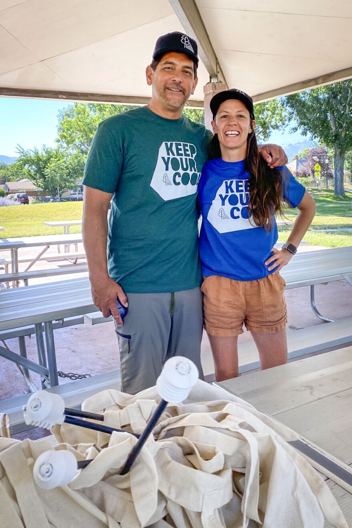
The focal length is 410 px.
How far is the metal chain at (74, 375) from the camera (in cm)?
300.8
